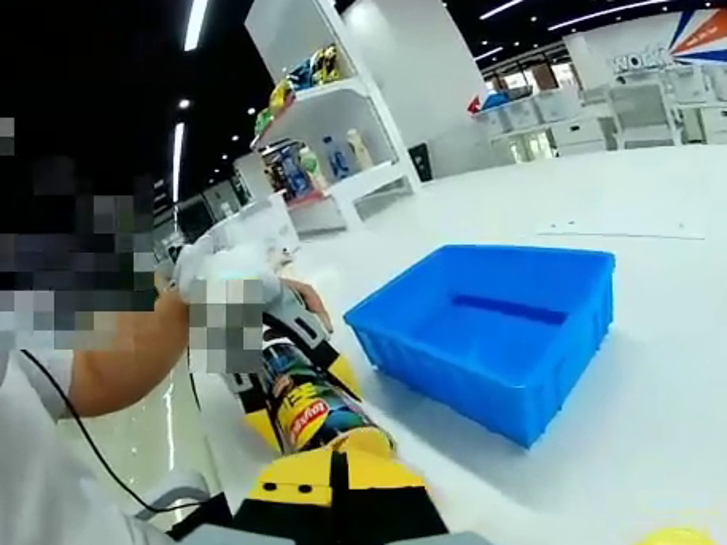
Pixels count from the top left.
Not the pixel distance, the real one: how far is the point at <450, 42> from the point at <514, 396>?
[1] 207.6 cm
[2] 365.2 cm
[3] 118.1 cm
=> [2]
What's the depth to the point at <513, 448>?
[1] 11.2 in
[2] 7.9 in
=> [2]
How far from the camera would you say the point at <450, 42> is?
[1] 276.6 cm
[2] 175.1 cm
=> [1]
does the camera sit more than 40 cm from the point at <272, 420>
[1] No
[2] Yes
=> [1]
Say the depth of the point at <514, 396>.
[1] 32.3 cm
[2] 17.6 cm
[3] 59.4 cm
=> [2]
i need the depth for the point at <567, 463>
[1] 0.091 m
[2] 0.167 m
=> [2]
